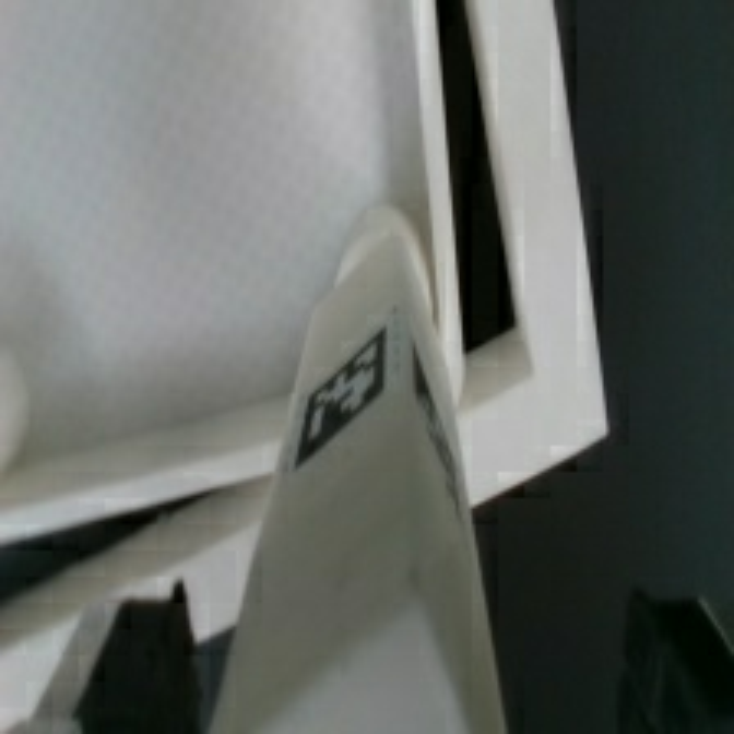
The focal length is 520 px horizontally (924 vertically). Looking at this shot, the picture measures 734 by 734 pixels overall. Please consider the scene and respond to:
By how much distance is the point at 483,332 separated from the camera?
0.201 m

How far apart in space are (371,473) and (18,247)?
187 millimetres

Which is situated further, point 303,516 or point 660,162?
point 660,162

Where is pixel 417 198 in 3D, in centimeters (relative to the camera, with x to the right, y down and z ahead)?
(1.7, -3.4, 19.1)

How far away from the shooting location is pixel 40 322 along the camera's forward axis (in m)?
0.208

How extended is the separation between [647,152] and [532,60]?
6.1 cm

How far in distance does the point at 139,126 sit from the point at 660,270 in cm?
19.6

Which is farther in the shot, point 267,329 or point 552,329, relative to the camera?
point 267,329

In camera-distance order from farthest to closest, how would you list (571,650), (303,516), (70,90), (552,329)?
(571,650)
(70,90)
(552,329)
(303,516)

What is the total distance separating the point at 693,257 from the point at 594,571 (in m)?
0.081

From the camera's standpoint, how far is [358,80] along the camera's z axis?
18.4 cm

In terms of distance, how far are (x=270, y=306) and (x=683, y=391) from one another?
163 millimetres

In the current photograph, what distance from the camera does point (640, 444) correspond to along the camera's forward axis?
8.21 inches

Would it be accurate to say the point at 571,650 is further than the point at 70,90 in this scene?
Yes

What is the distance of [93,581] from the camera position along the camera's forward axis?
0.216 metres

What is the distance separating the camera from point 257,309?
20.2 cm

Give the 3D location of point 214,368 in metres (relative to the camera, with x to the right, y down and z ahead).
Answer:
(-0.063, 0.002, 0.208)

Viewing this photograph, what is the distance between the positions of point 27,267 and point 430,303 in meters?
0.158

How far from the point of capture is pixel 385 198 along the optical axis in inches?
7.54

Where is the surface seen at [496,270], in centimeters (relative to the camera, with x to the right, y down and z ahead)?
(4.7, -1.9, 19.7)

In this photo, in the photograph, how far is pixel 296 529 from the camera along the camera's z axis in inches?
3.33

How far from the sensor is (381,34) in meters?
0.181

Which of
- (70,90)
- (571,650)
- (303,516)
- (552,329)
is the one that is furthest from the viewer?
(571,650)
